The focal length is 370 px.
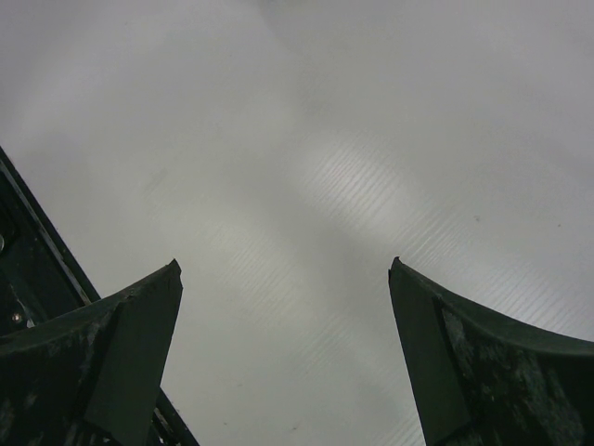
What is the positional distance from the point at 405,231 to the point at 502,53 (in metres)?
0.170

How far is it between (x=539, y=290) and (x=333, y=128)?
214mm

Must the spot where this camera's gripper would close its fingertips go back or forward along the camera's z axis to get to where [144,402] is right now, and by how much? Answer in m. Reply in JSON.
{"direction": "back", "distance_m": 0.036}

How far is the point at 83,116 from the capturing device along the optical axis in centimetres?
44.7

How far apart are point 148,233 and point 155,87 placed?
169 millimetres

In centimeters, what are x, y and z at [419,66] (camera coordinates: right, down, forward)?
(10.7, -14.1, 32.3)

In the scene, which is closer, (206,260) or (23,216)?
(206,260)

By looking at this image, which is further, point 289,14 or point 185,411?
point 289,14

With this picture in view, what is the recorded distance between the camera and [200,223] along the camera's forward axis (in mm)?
371

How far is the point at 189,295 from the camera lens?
0.363m

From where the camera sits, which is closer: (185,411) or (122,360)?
(122,360)

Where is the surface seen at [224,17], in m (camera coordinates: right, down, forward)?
(-0.083, -0.230, 0.400)

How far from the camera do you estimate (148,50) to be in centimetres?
42.8

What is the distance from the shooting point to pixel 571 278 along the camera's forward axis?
0.265 m

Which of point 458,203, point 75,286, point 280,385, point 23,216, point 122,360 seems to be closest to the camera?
point 122,360

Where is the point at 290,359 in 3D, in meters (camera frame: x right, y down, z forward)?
(-0.008, 0.119, 0.322)

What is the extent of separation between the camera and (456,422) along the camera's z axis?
88mm

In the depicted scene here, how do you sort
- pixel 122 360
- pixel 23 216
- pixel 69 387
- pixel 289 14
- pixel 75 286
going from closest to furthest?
pixel 69 387
pixel 122 360
pixel 289 14
pixel 75 286
pixel 23 216

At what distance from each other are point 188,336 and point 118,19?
0.397m

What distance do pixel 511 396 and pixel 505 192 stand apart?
0.261 metres

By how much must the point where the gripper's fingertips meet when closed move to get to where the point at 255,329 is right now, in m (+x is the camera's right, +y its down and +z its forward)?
(-0.034, 0.077, 0.187)

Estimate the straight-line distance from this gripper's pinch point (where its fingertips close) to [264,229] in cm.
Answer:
20.1

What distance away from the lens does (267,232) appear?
34.6cm

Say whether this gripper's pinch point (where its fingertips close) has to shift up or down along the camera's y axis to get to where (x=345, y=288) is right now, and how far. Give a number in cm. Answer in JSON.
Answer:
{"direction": "down", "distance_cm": 3.5}

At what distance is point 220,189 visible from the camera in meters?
0.369

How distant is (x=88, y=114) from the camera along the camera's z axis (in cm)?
44.5

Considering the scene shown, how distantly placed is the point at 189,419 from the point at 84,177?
29.8 cm
